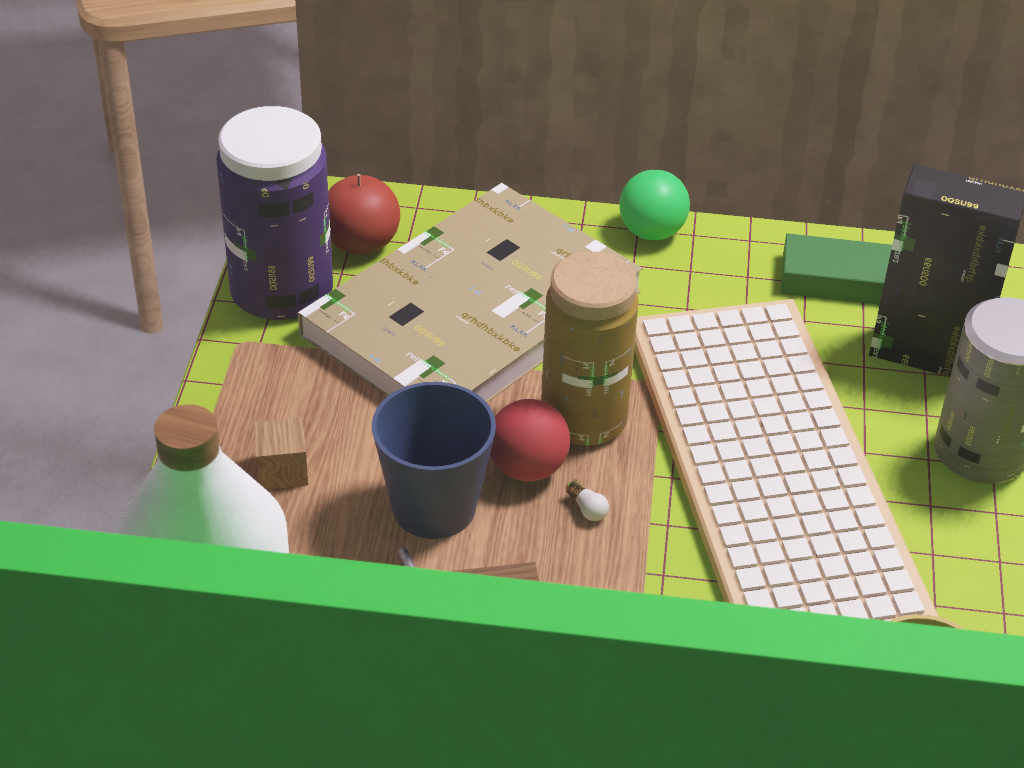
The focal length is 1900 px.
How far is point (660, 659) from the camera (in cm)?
60.7
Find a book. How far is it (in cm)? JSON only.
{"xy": [452, 300], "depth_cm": 141.6}
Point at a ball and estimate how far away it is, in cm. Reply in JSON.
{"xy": [529, 440], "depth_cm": 127.9}
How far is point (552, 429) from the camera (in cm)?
128.5
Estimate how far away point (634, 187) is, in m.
1.480
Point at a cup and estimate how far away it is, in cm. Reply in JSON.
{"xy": [433, 440], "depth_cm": 129.6}
